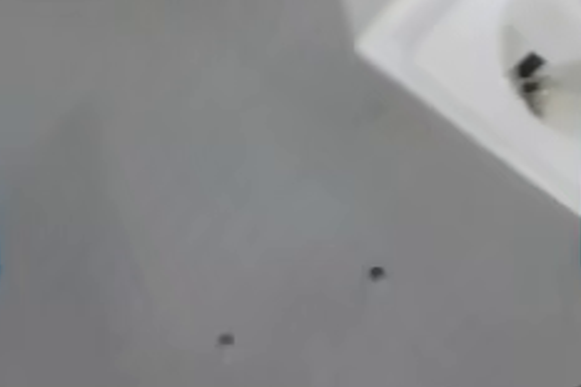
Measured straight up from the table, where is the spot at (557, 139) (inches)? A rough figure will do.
2 inches
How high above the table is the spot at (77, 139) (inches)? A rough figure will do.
0 inches
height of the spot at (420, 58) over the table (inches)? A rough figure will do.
2 inches
